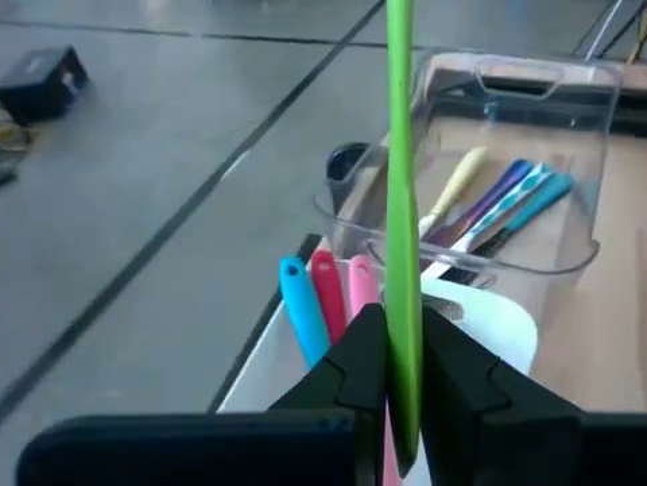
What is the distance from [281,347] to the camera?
0.240 m

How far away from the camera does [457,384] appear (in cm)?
6.6

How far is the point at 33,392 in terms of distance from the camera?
1.352 m

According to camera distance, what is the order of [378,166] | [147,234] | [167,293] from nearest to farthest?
[378,166], [167,293], [147,234]

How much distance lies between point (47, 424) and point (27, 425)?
0.196 ft

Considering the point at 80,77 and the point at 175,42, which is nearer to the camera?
the point at 80,77

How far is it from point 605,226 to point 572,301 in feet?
0.310

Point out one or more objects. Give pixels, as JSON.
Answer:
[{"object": "green utensil", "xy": [398, 203]}]

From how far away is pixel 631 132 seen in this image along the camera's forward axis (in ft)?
1.432

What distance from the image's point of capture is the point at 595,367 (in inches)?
10.82

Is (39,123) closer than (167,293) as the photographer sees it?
No

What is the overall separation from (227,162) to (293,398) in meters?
2.078

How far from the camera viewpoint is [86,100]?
8.981ft

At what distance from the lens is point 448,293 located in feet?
0.803

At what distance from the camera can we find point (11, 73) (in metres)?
2.620

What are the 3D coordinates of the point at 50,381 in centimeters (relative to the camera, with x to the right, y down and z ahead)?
(-81.7, 41.6, 136.8)

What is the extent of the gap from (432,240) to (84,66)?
347.2 cm

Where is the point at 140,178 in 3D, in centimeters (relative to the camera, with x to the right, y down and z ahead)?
(-83.1, -29.4, 207.1)
